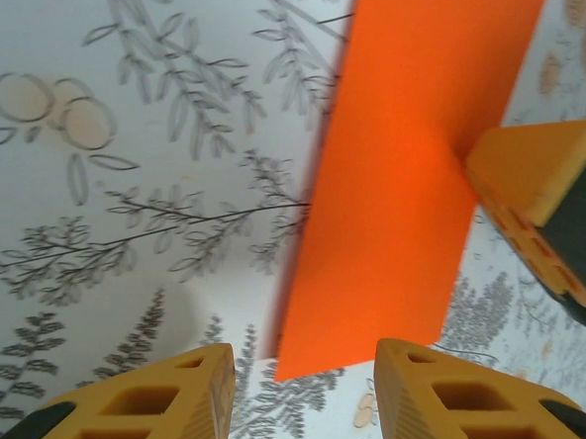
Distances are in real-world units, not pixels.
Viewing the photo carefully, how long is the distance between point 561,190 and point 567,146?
1.3 cm

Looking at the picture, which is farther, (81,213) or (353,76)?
(353,76)

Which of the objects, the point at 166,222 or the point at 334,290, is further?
the point at 334,290

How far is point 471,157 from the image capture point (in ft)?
0.457

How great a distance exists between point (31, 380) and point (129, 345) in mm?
19

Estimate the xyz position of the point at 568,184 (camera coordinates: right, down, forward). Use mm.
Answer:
(78, -10, 109)

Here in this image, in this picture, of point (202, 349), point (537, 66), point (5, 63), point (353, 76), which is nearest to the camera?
point (5, 63)

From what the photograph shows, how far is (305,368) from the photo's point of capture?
13.0 cm

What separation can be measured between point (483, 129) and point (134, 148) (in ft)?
0.447

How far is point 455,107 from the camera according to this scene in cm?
14.1

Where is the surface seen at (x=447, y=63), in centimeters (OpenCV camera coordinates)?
(5.3, -5.3, 13.2)

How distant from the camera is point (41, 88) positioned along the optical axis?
0.220 ft

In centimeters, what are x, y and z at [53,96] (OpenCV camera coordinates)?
(-4.2, -2.2, 6.9)

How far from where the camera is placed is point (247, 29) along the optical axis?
0.086m

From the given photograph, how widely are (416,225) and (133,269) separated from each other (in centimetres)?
10.2

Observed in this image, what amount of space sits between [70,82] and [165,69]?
1.8 cm

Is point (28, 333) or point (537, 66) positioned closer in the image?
point (28, 333)

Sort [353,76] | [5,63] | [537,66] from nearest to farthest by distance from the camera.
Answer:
[5,63] < [353,76] < [537,66]

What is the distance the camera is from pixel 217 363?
3.13 inches

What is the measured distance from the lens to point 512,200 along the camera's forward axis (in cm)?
11.8

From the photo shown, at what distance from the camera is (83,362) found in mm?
85

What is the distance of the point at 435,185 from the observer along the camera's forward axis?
14.6cm
